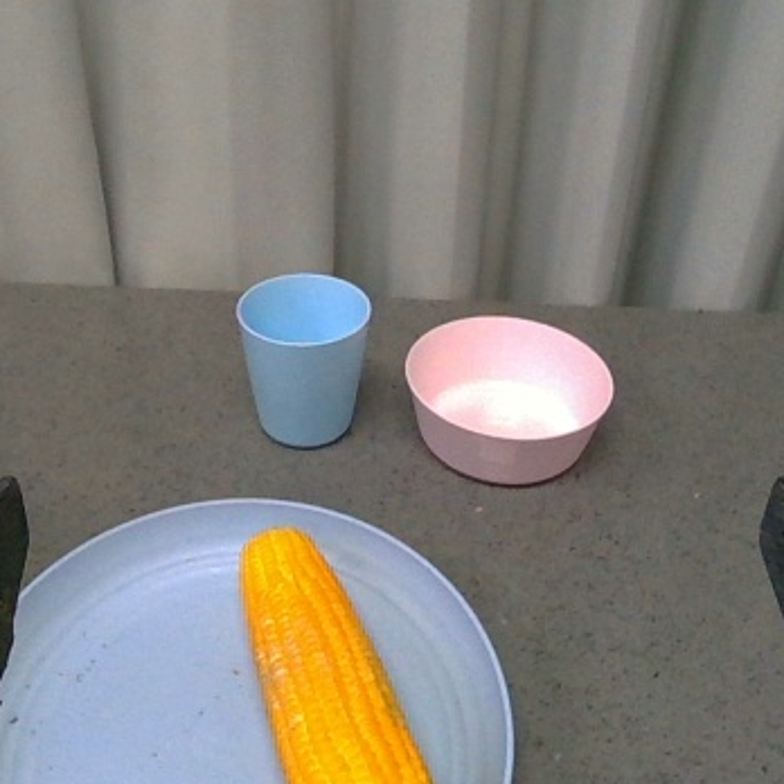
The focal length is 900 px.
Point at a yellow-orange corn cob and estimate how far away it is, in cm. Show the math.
Pixel: (350, 751)
Edges: (266, 704), (383, 670)
Size in pixels = √((383 − 266)² + (704 − 670)²) = 122 px
Physical size ≈ 4.7 cm
Distance from the camera = focal length × physical size / size in pixels = 900 × 4.7 / 122 = 34.7 cm
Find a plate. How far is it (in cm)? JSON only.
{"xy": [134, 715], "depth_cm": 38.4}
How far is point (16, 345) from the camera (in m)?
0.647
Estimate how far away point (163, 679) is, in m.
0.399
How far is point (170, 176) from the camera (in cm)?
67.1
